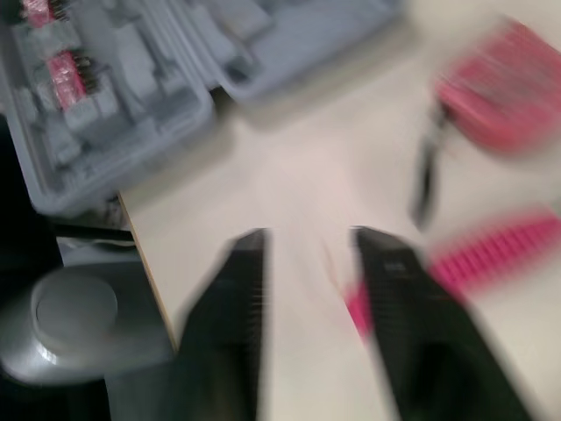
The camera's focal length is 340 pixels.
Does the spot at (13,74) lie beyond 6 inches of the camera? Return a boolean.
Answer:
True
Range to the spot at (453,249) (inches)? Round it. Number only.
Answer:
6
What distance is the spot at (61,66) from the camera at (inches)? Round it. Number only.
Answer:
9
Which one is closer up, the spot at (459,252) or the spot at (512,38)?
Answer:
spot at (459,252)
